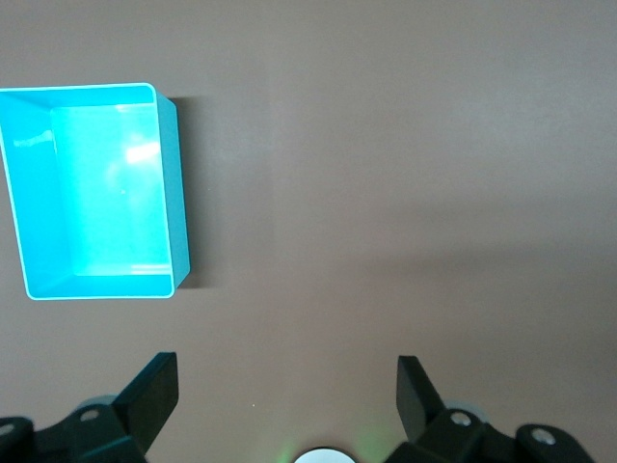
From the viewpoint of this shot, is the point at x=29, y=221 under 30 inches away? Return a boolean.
True
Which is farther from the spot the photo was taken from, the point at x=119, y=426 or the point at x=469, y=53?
The point at x=469, y=53
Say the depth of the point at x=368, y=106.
24.3 inches
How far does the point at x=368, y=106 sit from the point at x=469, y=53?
7.0 inches
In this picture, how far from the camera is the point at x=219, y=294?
26.9 inches
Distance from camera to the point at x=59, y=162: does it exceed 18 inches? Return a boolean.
True
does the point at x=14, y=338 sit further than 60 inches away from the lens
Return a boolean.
False
